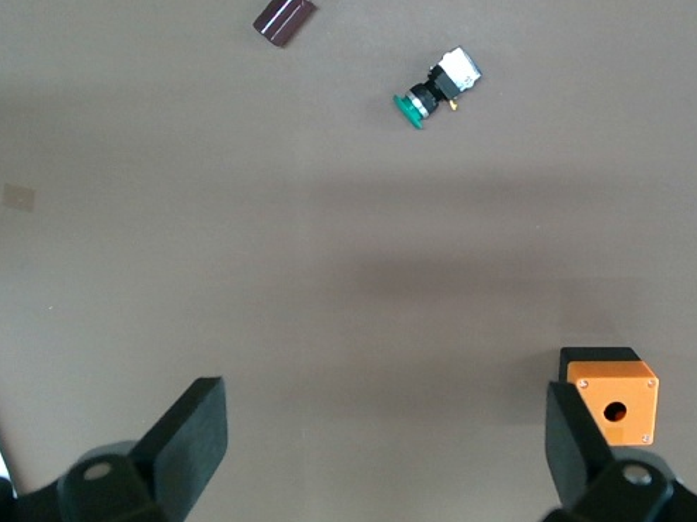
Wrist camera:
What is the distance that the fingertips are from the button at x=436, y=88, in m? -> About 0.363 metres.
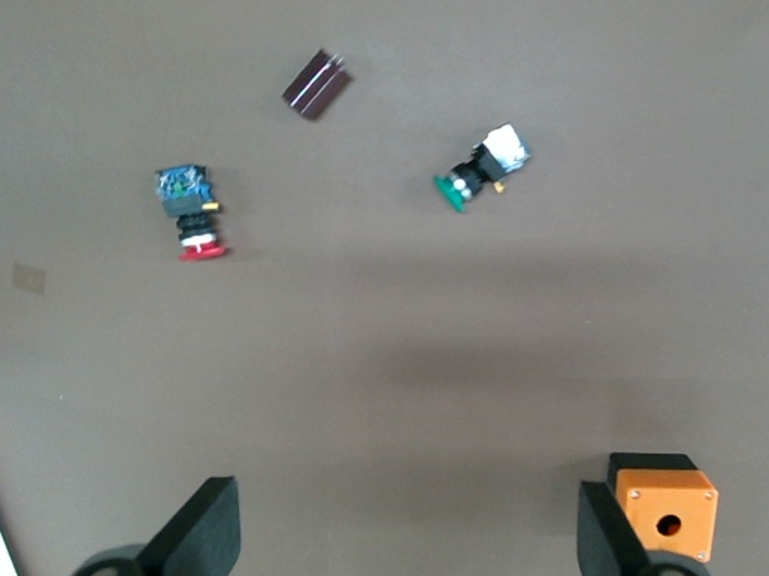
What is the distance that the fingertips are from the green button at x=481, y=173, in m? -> About 0.348 metres.
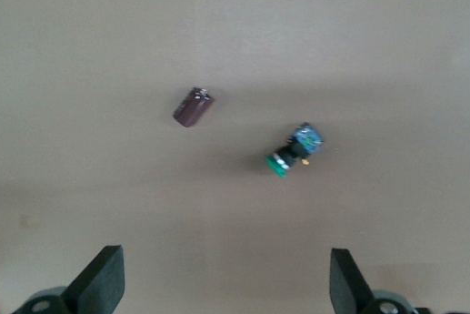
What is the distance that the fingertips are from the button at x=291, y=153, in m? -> About 0.327 metres.
